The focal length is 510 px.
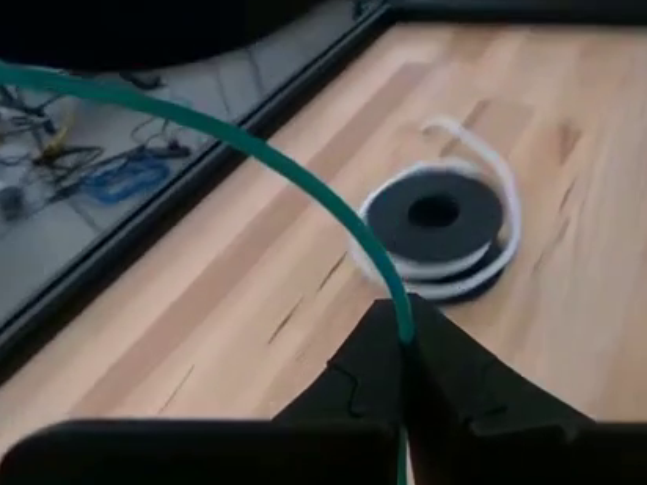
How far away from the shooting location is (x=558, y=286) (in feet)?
0.778

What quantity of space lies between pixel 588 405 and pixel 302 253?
16.7 centimetres

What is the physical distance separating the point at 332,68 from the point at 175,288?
0.249 m

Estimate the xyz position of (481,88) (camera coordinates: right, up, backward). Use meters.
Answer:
(0.121, 0.118, -0.381)

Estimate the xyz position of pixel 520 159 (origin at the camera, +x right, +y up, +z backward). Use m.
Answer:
(0.123, 0.052, -0.310)

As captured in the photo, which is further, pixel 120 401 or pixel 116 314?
pixel 116 314

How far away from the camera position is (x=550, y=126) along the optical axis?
1.070 ft

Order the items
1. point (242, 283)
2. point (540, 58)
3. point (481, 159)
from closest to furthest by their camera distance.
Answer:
point (242, 283) → point (481, 159) → point (540, 58)

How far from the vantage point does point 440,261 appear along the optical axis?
22.6 cm

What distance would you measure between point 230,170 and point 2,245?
70.34 inches

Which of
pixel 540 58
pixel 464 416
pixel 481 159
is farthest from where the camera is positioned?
pixel 540 58

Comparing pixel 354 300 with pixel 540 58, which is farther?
pixel 540 58

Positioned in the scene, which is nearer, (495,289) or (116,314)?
(495,289)

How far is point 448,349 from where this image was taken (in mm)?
78

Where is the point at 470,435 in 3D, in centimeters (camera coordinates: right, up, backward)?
(1.7, -2.2, -5.8)

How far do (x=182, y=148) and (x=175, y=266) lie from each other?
176.1cm

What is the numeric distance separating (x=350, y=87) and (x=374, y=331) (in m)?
0.377

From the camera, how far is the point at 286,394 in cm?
23.4

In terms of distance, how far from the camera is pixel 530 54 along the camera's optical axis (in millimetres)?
400

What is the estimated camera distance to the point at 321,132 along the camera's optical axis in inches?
15.39

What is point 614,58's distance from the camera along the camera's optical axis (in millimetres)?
366

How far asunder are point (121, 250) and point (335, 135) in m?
0.170

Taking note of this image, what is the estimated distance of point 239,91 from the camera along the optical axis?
2.203 meters
